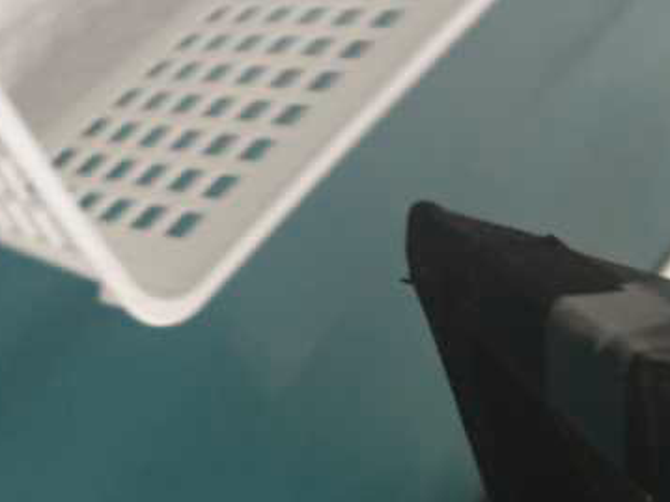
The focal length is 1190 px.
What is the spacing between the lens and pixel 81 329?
40.0 centimetres

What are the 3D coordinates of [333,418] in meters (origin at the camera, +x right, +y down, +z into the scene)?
(-0.001, 0.068, 0.487)

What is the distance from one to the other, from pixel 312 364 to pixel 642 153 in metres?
0.241

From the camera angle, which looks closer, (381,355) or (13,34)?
(13,34)

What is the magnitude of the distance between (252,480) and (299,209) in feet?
0.345

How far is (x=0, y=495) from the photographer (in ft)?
1.272

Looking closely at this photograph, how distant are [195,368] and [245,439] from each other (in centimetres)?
4.0

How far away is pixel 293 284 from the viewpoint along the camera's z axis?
462mm

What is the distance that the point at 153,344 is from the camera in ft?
1.377

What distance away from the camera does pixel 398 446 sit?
0.514 metres

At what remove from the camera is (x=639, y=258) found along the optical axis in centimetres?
62.9

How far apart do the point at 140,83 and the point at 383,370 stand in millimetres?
180

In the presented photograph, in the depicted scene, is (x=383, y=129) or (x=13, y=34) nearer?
(x=13, y=34)

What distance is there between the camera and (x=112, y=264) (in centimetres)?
27.4

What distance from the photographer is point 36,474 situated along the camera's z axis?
39.6cm

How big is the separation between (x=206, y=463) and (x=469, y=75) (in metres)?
0.205

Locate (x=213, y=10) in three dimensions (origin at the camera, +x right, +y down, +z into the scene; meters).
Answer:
(-0.041, -0.083, 0.403)

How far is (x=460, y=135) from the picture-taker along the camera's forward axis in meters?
0.525

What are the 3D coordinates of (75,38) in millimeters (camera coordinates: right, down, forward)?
(-85, -70, 384)

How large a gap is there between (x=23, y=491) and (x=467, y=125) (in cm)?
25.0
